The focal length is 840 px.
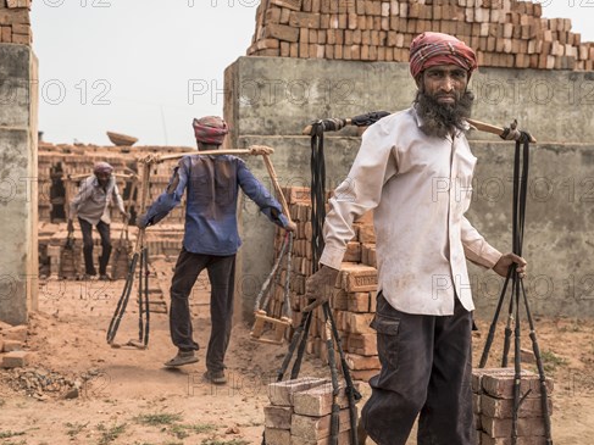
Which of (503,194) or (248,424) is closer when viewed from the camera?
(248,424)

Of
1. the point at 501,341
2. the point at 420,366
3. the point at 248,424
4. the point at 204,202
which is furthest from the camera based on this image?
the point at 501,341

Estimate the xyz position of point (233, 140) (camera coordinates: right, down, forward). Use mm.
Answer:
(-659, -849, 8720)

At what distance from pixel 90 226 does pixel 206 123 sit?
22.8ft

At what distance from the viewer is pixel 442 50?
363 cm

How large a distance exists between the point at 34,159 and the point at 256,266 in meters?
2.52

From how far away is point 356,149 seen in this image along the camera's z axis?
28.4 ft

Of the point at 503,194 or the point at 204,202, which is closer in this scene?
the point at 204,202

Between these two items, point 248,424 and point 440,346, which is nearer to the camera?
point 440,346

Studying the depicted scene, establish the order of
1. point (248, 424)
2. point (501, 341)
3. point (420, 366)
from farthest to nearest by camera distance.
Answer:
point (501, 341) → point (248, 424) → point (420, 366)

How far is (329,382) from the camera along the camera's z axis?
416 centimetres

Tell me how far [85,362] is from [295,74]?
3.54m

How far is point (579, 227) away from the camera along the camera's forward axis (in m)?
9.19

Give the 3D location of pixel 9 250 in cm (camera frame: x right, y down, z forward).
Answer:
(-273, 27, 799)

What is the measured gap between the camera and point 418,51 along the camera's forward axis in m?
3.72

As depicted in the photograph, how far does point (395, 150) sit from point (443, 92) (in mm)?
347

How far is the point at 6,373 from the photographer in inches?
277

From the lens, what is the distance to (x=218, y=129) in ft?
22.8

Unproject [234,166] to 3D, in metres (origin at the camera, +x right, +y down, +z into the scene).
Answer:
(-0.52, -0.47, 7.04)

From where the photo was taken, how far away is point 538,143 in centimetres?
903

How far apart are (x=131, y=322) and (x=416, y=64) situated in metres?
6.54

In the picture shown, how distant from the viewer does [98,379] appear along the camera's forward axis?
704cm

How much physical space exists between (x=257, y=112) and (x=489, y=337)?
472 cm
